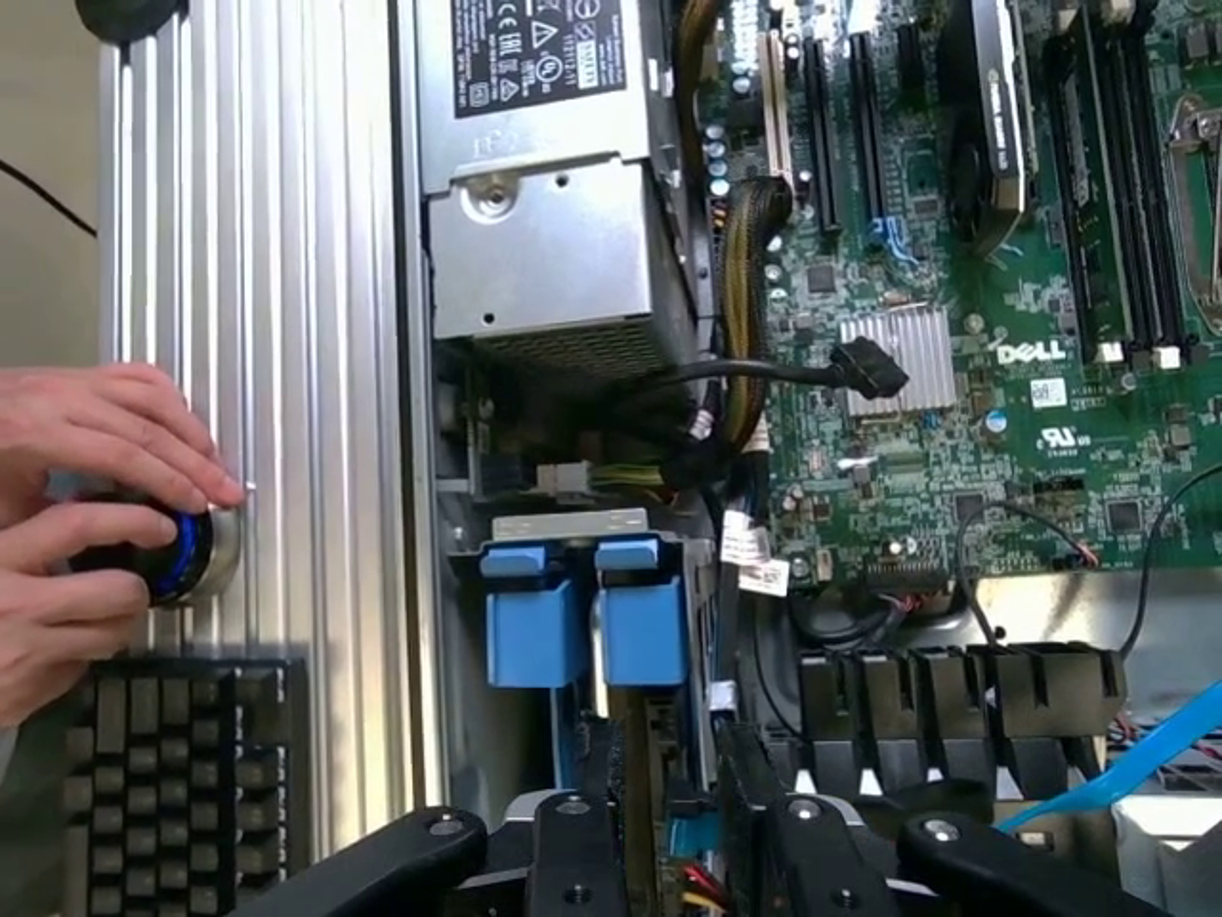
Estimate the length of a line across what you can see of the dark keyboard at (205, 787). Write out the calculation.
Real size ≈ 12.4 cm
Opposite edges: (65, 787), (308, 787)
Size in pixels = 308 - 65 = 243 px
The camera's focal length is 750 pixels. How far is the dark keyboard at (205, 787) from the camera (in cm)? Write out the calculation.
Distance = focal length · real size / size in pixels = 750 · 12.4 / 243 = 38.3 cm
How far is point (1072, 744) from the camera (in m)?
0.236
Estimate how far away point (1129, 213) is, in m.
0.302
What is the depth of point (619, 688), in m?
0.209
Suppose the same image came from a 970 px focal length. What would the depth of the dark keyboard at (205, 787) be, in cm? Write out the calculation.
Distance = focal length · real size / size in pixels = 970 · 12.4 / 243 = 49.5 cm
